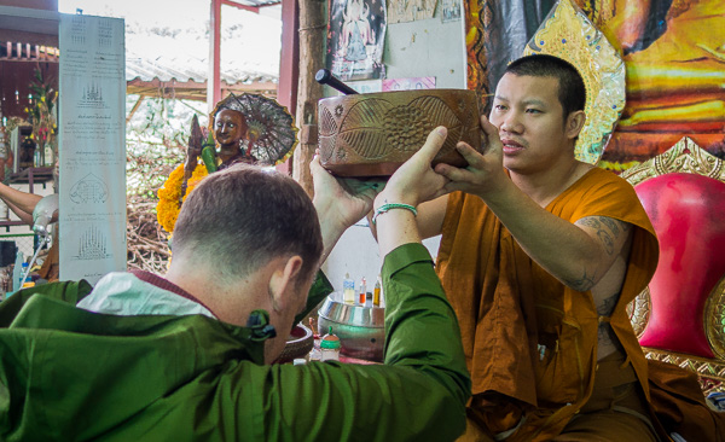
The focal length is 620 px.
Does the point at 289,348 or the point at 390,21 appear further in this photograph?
the point at 390,21

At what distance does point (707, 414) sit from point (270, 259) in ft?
5.10

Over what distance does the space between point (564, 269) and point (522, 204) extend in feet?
0.67

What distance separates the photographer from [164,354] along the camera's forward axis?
82cm

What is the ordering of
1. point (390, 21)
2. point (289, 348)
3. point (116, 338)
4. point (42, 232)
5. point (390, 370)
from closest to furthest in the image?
1. point (116, 338)
2. point (390, 370)
3. point (289, 348)
4. point (42, 232)
5. point (390, 21)

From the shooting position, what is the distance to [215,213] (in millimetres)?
1002

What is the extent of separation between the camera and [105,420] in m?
0.81

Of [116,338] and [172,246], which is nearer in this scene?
[116,338]

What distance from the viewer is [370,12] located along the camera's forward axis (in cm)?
419

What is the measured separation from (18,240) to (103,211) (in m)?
0.42

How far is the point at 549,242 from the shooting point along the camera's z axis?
1.54 meters

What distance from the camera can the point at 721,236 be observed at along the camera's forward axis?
7.89 ft

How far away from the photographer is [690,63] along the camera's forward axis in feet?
8.89

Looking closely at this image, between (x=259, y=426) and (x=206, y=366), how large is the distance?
0.11 m

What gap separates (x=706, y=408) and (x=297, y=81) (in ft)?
11.7

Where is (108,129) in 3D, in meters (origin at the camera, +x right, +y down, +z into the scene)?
(-1.03, -0.37, 2.54)

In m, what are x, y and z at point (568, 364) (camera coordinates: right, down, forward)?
(0.56, 0.39, 1.71)

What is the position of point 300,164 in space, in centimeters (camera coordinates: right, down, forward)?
(-43, -39, 435)

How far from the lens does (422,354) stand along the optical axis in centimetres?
100

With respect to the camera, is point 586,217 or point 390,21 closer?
point 586,217

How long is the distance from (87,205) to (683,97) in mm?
2570

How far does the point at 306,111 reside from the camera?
432 cm

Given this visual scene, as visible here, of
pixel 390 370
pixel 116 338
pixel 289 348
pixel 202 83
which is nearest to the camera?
pixel 116 338
